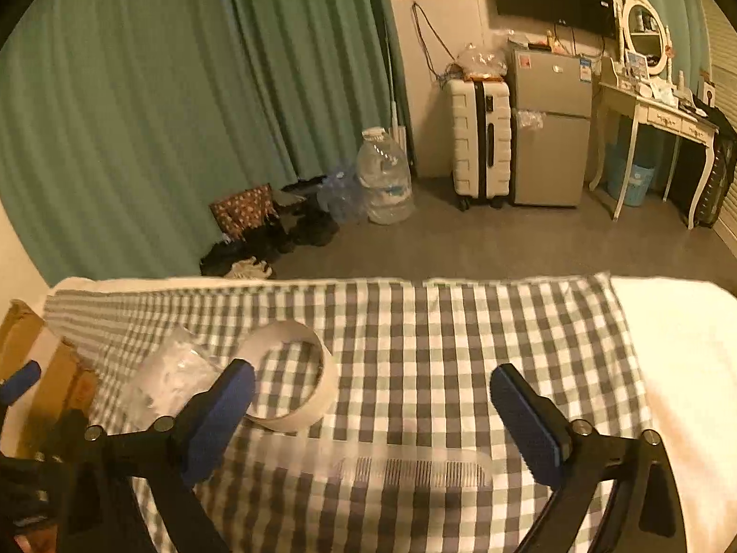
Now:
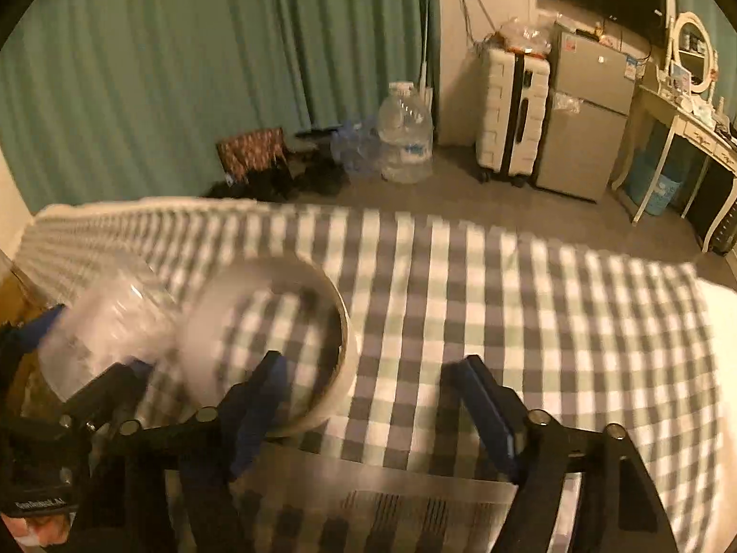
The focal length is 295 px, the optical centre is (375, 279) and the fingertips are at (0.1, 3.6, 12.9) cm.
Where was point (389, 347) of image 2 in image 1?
[357, 370]
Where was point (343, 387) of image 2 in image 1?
[326, 395]
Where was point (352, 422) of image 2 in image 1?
[338, 417]
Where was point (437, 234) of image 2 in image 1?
[383, 294]
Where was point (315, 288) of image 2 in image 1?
[308, 339]
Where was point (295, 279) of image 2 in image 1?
[297, 335]
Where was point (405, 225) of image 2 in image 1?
[362, 291]
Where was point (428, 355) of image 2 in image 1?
[382, 372]
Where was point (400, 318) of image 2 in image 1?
[362, 351]
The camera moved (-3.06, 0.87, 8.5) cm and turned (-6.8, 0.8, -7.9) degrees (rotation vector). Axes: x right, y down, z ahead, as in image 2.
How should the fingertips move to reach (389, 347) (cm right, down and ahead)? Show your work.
Match in image 1: (357, 370)
Lens distortion: small
Corrected for the turn = (357, 370) rotated by (6.8, -0.8, 7.9) degrees = (344, 330)
Disparity in x = 344 − 389 = -45 px
Pixels from centre = 344 − 375 = -31 px
Depth = (focal length × move right − pixels from centre × move ahead) ÷ disparity = (295 × (-3.06) − (-31) × 8.5) ÷ (-45) = (-902.7 − (-263.5)) ÷ (-45) = -639.2 ÷ (-45) = 14.2 cm
Right of the camera = (x − centre x) × depth ÷ focal length = (389 − 375) × 14.2 ÷ 295 = 0.7 cm
Down from the camera = (y − centre y) × depth ÷ focal length = (347 − 279) × 14.2 ÷ 295 = 3.3 cm
From the fingertips = (right, down, depth) − fingertips = (0.7, 3.3, 14.2) − (0.1, 3.6, 12.9) = (0.6, -0.3, 1.3) cm
Between the fingers? maybe
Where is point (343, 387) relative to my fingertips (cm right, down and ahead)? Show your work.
Match in image 1: (326, 395)
Lens distortion: too large to triangulate
Estimated depth ≈ 11.5 cm
Right of the camera ≈ -1.3 cm
Down from the camera ≈ 4.5 cm
From the fingertips = (right, down, depth) − fingertips = (-1.3, 4.5, 11.5) − (0.1, 3.6, 12.9) = (-1.4, 0.9, -1.4) cm
Between the fingers? yes
